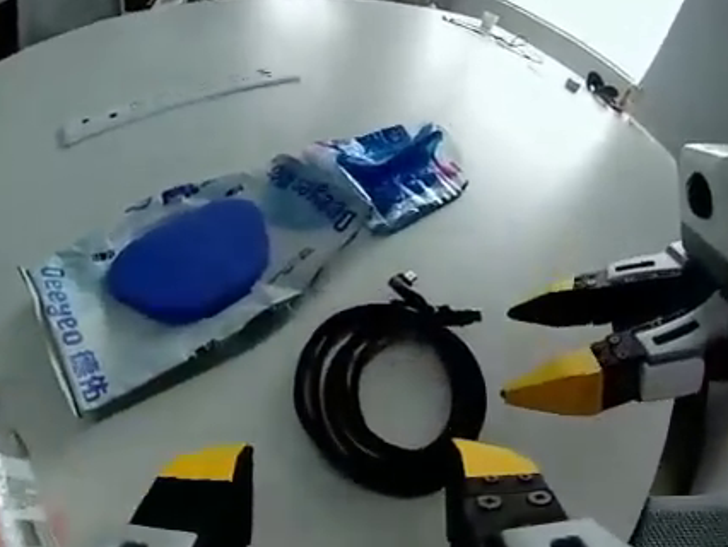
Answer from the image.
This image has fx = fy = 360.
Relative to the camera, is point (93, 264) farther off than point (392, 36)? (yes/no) no
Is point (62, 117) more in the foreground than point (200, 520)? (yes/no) no
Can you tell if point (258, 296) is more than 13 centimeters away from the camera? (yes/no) yes
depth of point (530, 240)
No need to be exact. 32 centimeters
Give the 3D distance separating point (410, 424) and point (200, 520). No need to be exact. 14 centimeters
